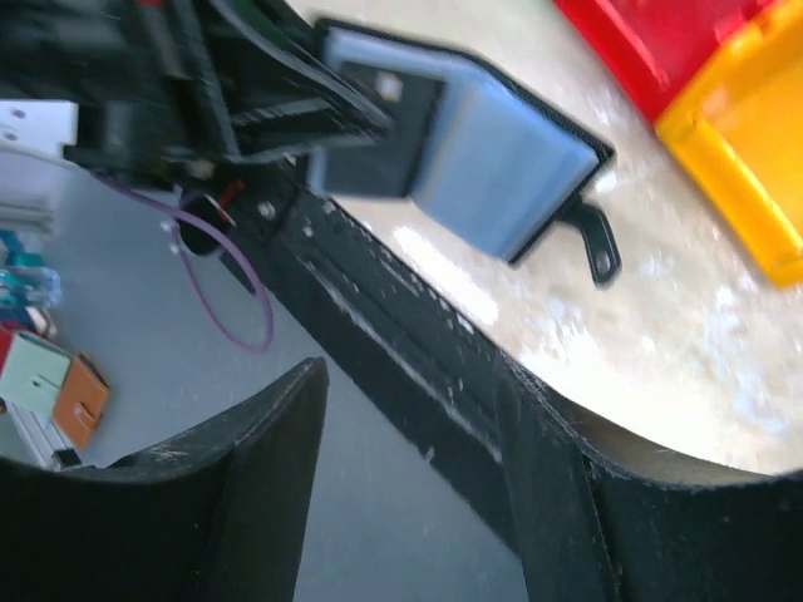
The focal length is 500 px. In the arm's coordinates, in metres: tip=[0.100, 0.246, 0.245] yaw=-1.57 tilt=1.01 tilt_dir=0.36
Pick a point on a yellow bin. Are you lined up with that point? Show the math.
Yellow bin: at (732, 126)
Going straight down, the gripper lands at: (570, 344)
Error right in the picture ~ 0.101 m
Error up in the picture ~ 0.136 m
Picture right, in the arm's axes = (cos(yaw), sin(yaw)) = (cos(-1.57), sin(-1.57)) = (0.001, -1.000)
Picture up, in the arm's axes = (-sin(yaw), cos(yaw)) = (1.000, 0.001)
Move = error right * picture right + error up * picture up = 0.101 * (0.001, -1.000) + 0.136 * (1.000, 0.001) = (0.136, -0.101) m
Goal = tip + move = (0.100, 0.246) + (0.136, -0.101) = (0.236, 0.145) m
Length of the move = sqrt(0.136**2 + (-0.101)**2) = 0.169 m
Lined up (within 0.02 m)? 0.169 >= 0.02, so no
